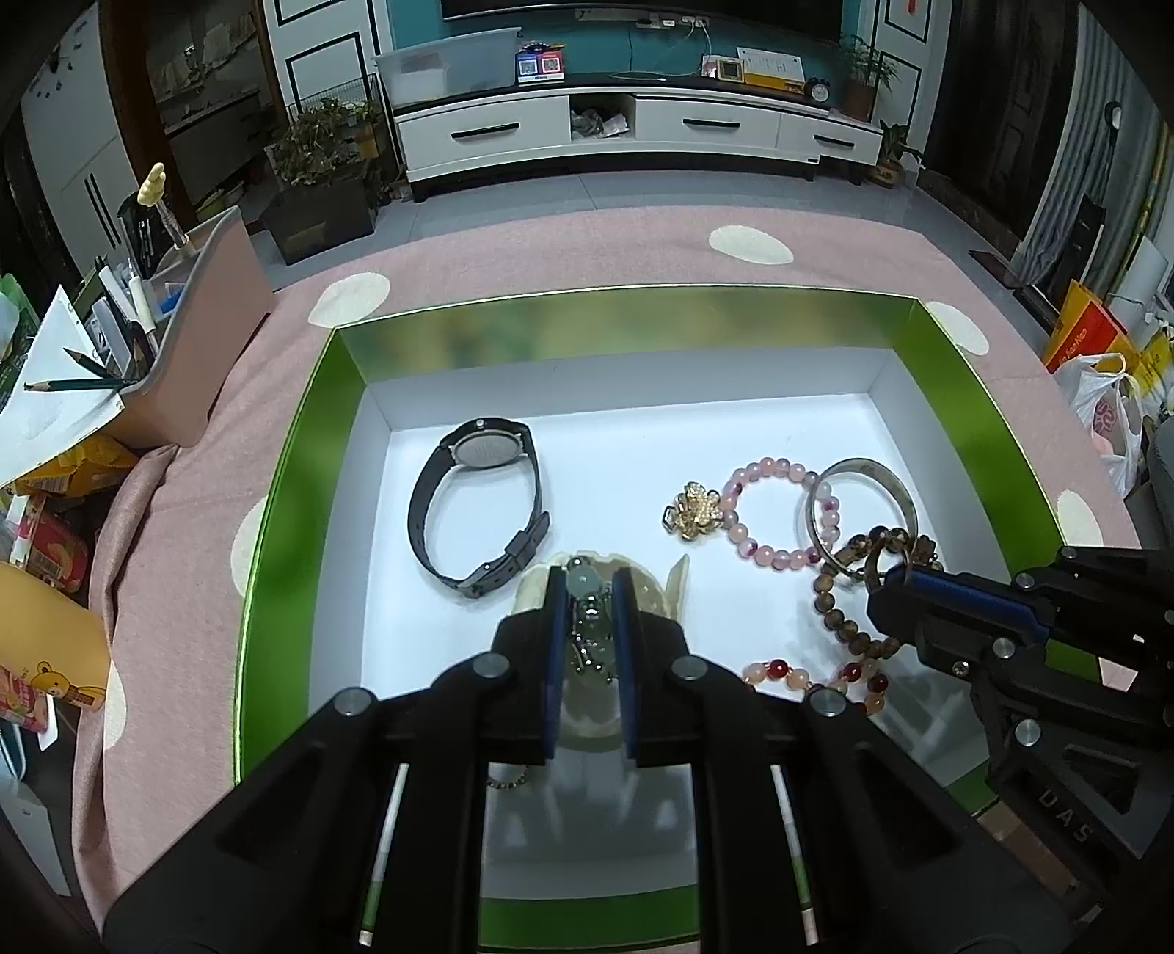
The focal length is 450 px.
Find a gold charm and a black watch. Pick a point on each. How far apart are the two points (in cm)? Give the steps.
Gold charm: at (695, 514), depth: about 17.7 cm
Black watch: at (486, 442), depth: about 18.7 cm
Difference in the image plane: about 9.1 cm
Depth difference = 18.7 - 17.7 = 1.0 cm
Total distance = sqrt(difference in the image plane^2 + depth difference^2) = sqrt(9.1^2 + 1.0^2) = 9.2 cm
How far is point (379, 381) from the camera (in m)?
0.189
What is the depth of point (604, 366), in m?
0.198
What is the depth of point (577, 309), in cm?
17.1
